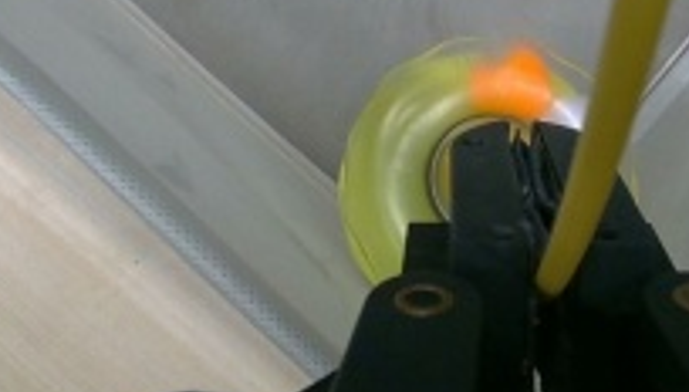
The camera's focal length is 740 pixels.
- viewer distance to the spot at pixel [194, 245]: 11cm
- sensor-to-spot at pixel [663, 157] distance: 25cm
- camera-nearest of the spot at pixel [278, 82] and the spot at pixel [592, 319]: the spot at pixel [592, 319]
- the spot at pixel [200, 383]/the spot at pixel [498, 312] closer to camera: the spot at pixel [498, 312]
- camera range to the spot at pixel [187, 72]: 32cm
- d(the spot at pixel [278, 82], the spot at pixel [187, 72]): 4cm
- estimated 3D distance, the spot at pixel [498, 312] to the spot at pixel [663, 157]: 20cm
